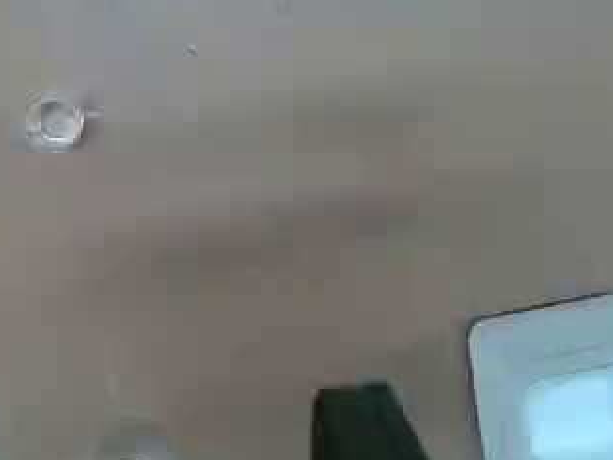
* **the surface at [54, 400] camera distance:** 617 mm
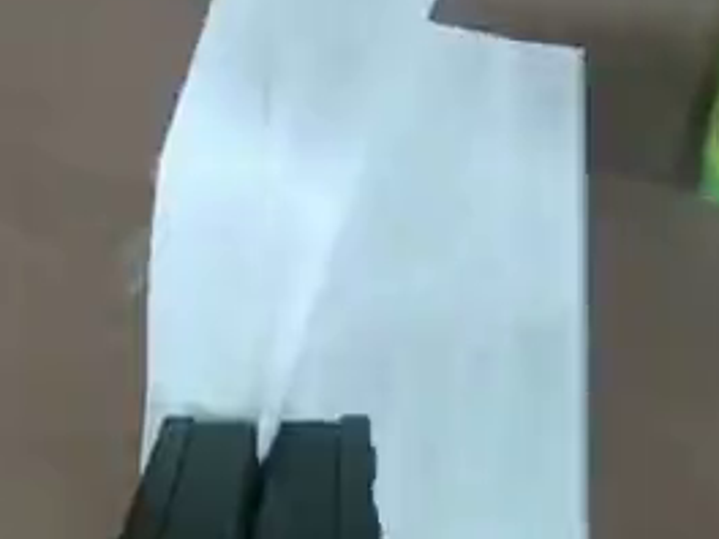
* **the surface at [709, 303] camera distance:** 432 mm
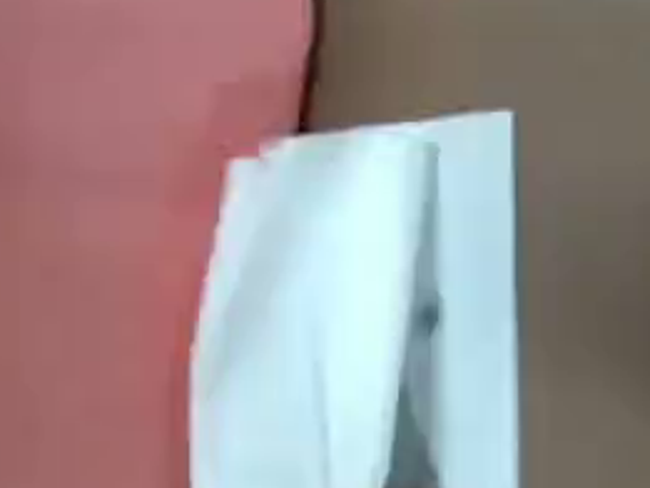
* **the surface at [83, 158] camera distance:** 160 mm
